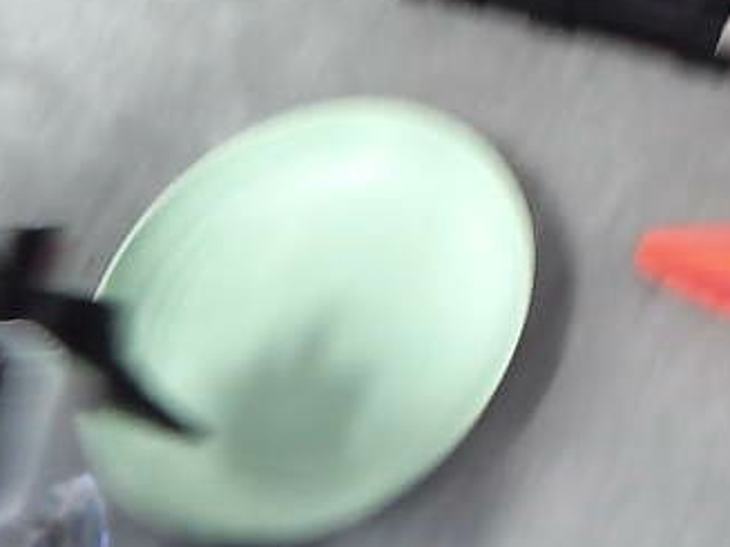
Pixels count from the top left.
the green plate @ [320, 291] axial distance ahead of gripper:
30.3 centimeters
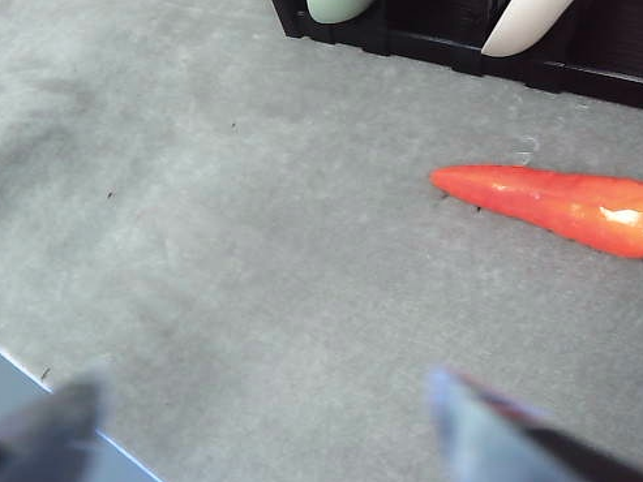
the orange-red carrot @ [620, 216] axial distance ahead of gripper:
18.7 centimeters
